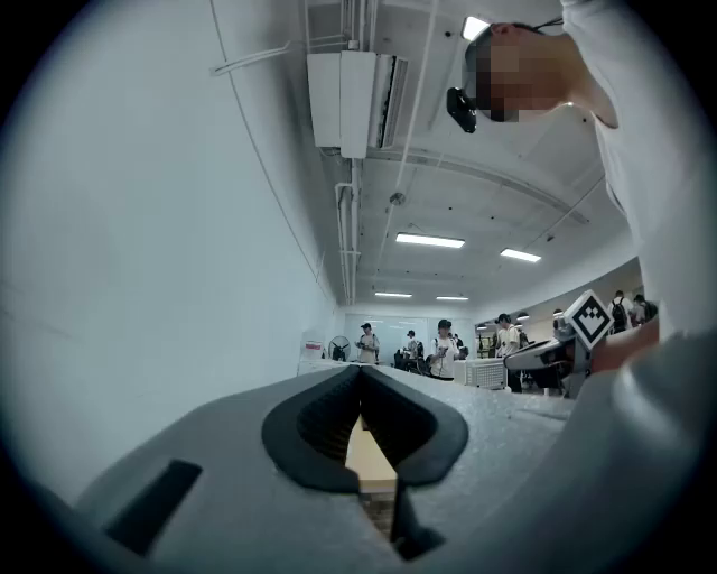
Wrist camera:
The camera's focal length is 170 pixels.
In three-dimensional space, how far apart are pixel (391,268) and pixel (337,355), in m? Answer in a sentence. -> In the real scene, pixel (391,268) and pixel (337,355) are separated by 3.258 meters, point to point.
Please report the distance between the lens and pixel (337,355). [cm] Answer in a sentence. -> From where the picture was taken, pixel (337,355) is about 495.7 centimeters away.
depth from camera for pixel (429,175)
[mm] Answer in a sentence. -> The range from the camera to pixel (429,175) is 2355 millimeters.
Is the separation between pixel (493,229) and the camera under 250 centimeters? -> No
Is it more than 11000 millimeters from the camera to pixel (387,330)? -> No
